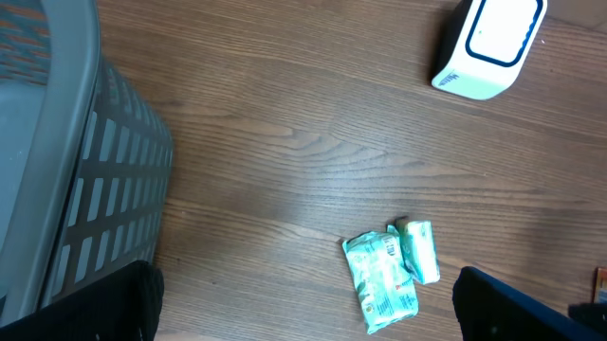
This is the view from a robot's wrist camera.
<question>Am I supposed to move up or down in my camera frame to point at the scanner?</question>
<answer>up</answer>
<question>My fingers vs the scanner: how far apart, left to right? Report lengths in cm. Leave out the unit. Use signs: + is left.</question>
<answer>-22</answer>
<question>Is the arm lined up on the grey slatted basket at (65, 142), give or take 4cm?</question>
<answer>No</answer>
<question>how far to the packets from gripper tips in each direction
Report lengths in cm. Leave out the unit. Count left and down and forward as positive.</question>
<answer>(-10, +22, +21)</answer>
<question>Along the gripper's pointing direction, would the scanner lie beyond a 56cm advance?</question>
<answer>No</answer>
